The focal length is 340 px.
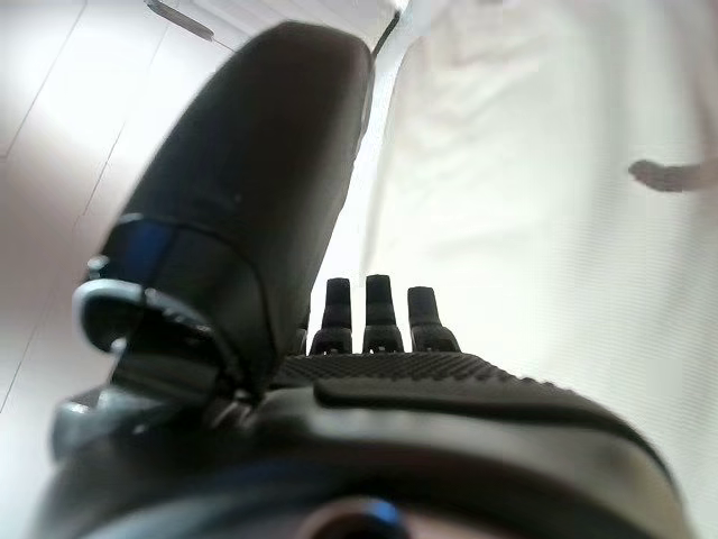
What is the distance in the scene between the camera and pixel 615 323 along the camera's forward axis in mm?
297

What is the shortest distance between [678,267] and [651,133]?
5.31 inches

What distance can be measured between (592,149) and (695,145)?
83mm

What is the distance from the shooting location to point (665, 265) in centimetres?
29.6

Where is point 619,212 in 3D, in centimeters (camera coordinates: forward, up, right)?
(32.0, 5.1, 26.9)

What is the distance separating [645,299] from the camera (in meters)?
0.294

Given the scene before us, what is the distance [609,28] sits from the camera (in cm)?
37.9

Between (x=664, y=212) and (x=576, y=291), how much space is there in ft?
0.337

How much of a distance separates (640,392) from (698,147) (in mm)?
237

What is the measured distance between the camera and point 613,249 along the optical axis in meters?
0.315

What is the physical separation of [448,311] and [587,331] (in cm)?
13.6

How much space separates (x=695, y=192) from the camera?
1.006 feet

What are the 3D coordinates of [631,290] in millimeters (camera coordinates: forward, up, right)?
(299, -20, 261)

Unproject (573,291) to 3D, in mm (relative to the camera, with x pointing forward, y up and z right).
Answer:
(320, -23, 225)

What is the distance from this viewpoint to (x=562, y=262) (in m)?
0.334

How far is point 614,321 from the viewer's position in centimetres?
29.8

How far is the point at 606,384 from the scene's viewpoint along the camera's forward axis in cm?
28.6

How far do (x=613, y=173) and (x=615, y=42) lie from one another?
164 mm
